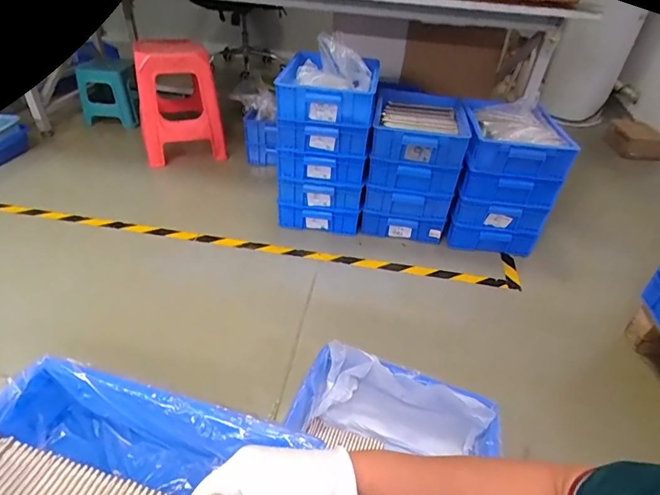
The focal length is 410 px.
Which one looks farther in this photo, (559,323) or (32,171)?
(32,171)

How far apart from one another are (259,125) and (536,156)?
104.2 centimetres

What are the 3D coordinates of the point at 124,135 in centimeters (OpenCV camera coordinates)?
(-97.3, -53.0, 195.7)

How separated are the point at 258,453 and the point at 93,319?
109.9cm

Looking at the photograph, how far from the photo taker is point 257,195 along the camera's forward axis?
1.683m

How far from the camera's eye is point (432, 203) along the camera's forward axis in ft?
4.463

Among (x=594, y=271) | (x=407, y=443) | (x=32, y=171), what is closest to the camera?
(x=407, y=443)

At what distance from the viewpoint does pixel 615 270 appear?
133.2 cm

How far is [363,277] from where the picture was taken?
1309 mm

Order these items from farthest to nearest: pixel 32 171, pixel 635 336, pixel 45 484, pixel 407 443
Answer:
pixel 32 171
pixel 635 336
pixel 407 443
pixel 45 484

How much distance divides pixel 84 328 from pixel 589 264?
1.552 metres

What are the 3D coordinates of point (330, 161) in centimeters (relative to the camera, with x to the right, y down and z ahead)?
(0.2, -27.0, 129.2)

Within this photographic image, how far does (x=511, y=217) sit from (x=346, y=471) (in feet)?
4.047

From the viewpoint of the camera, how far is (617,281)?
1339mm

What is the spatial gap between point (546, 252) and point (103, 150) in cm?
186.0

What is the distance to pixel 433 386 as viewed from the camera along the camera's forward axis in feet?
2.921

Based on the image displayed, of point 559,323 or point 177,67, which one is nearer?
point 559,323

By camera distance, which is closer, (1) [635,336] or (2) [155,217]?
(1) [635,336]

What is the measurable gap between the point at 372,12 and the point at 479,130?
25.98 inches

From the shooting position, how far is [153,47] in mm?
1571

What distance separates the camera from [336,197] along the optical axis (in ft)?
4.493

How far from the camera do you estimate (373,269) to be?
134.0 cm

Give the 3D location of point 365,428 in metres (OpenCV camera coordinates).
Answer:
(0.077, 0.398, 0.907)
